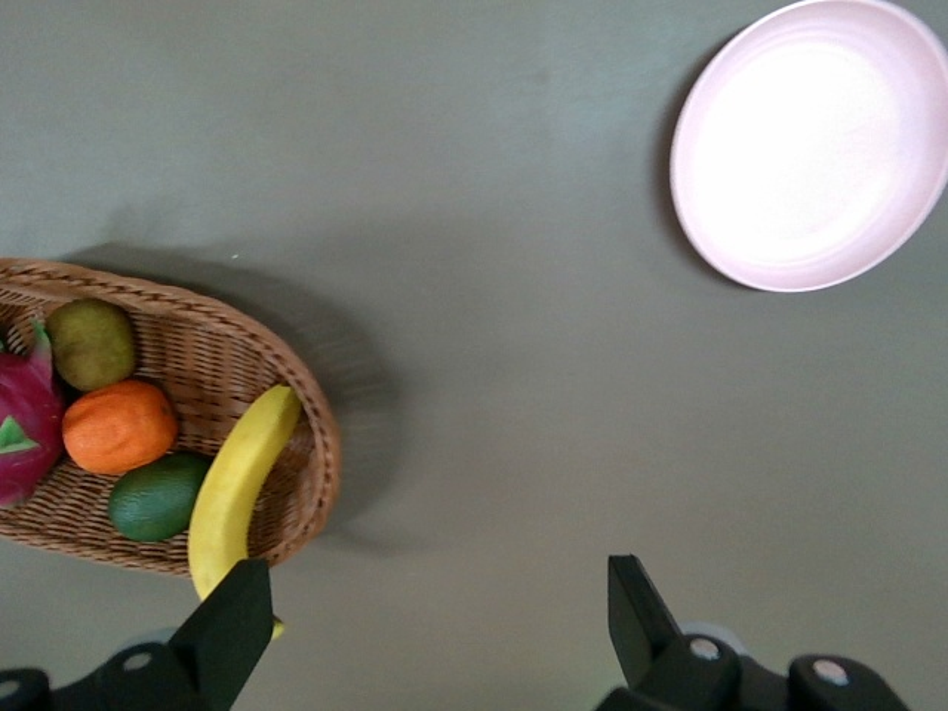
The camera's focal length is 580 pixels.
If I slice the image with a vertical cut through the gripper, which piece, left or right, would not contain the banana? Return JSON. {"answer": "right"}
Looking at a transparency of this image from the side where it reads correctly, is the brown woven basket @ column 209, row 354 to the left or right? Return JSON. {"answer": "left"}
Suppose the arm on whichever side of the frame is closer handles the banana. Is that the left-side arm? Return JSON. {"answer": "yes"}
